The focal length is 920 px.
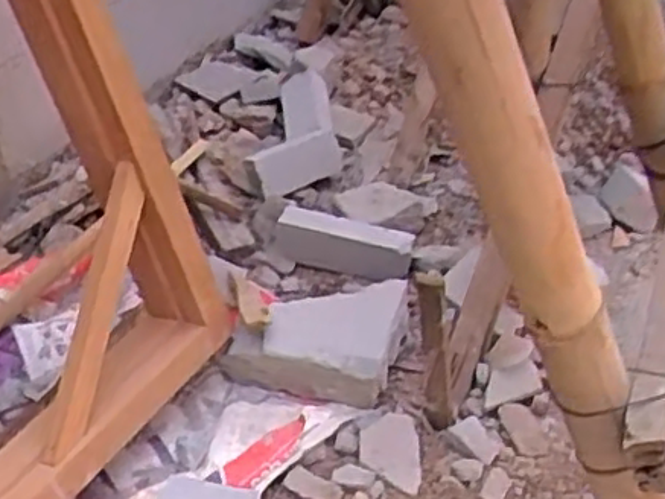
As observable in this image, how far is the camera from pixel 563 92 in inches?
51.50

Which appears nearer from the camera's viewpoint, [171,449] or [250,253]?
[171,449]

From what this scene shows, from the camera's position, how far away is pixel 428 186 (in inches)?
65.13

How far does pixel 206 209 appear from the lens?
153.0cm

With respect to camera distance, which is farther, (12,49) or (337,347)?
(12,49)

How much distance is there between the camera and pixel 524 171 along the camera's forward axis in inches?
24.58

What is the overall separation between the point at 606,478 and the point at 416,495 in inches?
17.13

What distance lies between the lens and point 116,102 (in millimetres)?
1069

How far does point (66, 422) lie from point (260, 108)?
89.2 cm

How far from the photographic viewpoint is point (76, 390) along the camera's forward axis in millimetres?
1104

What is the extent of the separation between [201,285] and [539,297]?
0.671m

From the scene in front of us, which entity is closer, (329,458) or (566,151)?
(329,458)

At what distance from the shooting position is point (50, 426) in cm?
112.8

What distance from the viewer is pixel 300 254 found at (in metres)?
1.474

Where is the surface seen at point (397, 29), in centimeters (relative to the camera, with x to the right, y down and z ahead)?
(14.8, -49.6, 207.5)

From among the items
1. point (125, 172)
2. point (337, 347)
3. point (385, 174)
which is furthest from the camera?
point (385, 174)

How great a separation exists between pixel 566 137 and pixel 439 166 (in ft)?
0.860

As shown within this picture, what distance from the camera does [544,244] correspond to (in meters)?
0.651

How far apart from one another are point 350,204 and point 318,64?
0.520 metres

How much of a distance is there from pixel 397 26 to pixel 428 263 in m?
0.854

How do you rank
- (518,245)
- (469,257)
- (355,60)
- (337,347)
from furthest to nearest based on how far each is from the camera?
(355,60)
(469,257)
(337,347)
(518,245)

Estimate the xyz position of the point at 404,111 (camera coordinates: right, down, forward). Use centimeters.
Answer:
(14.0, -27.0, 180.1)

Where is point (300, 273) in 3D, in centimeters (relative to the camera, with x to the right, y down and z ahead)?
(-5.1, 3.8, 148.5)
